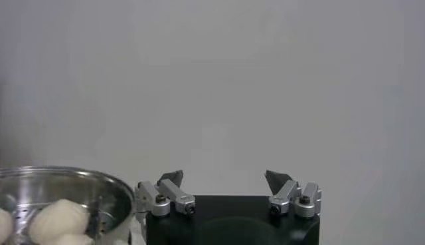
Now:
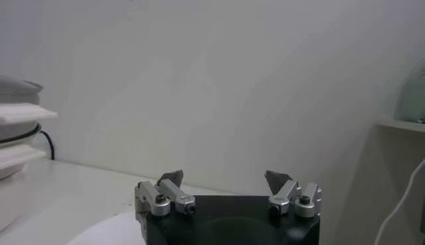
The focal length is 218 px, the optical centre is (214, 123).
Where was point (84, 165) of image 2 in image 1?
out of view
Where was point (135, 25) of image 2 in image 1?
[237, 106]
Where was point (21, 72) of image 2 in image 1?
[134, 149]
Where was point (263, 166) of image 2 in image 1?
out of view
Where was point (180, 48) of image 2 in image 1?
[291, 134]
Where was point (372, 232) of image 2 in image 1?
out of view
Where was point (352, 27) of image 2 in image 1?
out of view
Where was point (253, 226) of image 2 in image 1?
on the gripper
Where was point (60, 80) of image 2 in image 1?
[163, 159]
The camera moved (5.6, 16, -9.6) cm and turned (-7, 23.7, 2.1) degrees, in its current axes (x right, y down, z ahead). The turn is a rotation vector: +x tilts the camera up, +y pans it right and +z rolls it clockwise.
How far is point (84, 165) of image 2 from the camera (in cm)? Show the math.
Same point in image 1: out of view, so can't triangulate
Depth by eye ≈ 61.8 cm
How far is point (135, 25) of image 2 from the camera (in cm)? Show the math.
Same point in image 1: (237, 106)
Lens distortion: small
Without the rotation = (237, 106) rotated by (7, -23.7, -2.1) degrees = (143, 78)
Shift in y = 78 - 25 = 53 px
Pixels from centre = 78 - 123 = -45 px
Depth = (focal length · move down - pixels from centre · move ahead) / shift = (218 · 16 - (-45) · (-9.6)) / 53 = (3488 - 432) / 53 = 3056 / 53 = 57.7 cm
